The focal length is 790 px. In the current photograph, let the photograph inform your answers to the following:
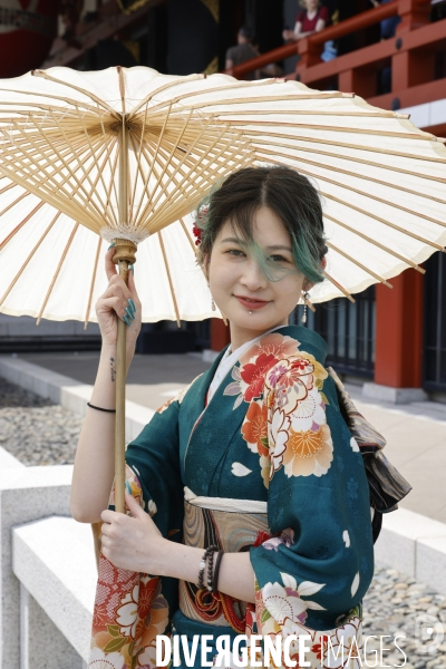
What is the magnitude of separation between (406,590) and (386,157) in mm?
2390

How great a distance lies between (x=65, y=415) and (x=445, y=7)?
596 centimetres

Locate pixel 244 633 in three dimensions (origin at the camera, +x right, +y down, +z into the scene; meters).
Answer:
(0.04, 0.52, 1.37)

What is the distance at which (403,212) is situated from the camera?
6.08 feet

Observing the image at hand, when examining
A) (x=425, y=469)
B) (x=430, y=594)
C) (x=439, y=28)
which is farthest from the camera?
(x=439, y=28)

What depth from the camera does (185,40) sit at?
38.6 ft

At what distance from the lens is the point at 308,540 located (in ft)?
3.89

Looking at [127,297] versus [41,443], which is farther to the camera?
[41,443]

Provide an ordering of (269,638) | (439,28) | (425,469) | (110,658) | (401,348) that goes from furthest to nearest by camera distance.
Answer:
(401,348) → (439,28) → (425,469) → (110,658) → (269,638)

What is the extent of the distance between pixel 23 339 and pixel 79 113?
1543 cm

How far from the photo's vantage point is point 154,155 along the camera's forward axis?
168 cm

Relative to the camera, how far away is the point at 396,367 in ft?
26.6

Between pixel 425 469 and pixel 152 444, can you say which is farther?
pixel 425 469

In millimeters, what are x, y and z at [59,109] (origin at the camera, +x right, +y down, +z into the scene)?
(-340, -467, 1639)

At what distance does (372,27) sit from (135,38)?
6.20 meters

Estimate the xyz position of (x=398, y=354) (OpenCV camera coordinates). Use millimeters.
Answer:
(1804, 200, 8094)

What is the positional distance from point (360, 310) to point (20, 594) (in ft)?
22.9

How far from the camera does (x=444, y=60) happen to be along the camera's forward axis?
866 cm

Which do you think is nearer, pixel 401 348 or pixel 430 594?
pixel 430 594

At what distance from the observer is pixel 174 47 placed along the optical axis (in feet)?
38.7

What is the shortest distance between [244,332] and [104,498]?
41cm

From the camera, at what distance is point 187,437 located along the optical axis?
1471 millimetres

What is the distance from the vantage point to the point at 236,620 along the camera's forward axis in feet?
4.49
